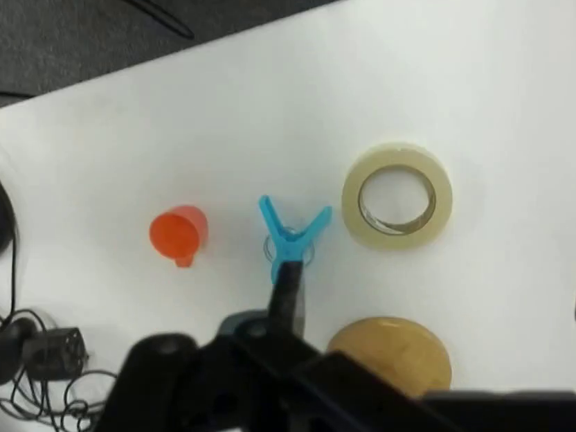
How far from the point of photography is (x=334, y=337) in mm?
636

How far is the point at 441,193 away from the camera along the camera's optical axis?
51.5 cm

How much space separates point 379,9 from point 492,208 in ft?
0.778

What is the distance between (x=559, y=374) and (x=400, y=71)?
420 millimetres

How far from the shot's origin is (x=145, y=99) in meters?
0.552

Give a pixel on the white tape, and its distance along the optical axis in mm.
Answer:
(352, 201), 538 mm

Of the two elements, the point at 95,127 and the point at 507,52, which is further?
the point at 95,127

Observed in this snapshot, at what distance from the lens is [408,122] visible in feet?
1.667

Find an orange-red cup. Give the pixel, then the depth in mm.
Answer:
(177, 233), 571 mm

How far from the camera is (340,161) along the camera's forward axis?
0.539m

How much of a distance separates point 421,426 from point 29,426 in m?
0.903

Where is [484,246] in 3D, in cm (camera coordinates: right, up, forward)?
(22.0, -3.5, 55.0)

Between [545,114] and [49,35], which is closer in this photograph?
[545,114]

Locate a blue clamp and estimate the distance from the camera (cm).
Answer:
(291, 243), 57.0 cm

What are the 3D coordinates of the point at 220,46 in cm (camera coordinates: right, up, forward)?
(-6.6, 16.9, 51.4)

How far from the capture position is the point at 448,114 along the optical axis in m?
0.497

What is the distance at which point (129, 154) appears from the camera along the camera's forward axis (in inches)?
22.99

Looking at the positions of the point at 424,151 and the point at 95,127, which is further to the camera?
the point at 95,127

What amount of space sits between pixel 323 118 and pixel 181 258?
223 mm

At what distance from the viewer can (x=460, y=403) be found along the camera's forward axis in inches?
3.60
